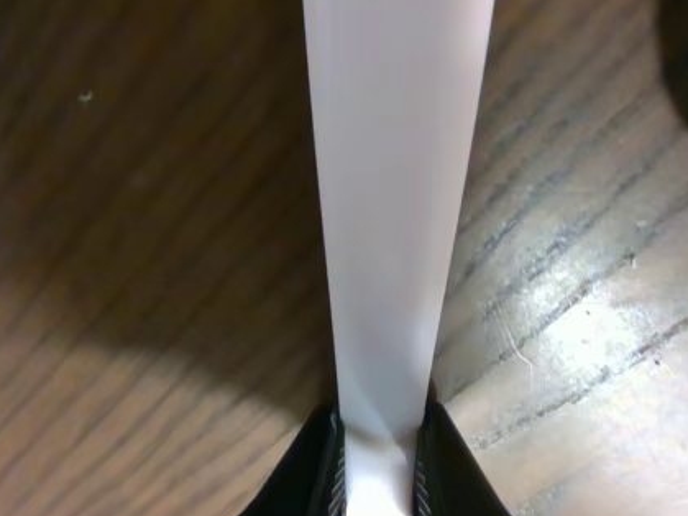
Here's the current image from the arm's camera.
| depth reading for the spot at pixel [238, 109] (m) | 0.073 |
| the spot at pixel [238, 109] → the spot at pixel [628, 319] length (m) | 0.069 |
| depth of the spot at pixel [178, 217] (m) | 0.081 |
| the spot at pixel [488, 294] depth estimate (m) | 0.084 |
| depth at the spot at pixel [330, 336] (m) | 0.089 |
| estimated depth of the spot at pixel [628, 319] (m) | 0.085 |
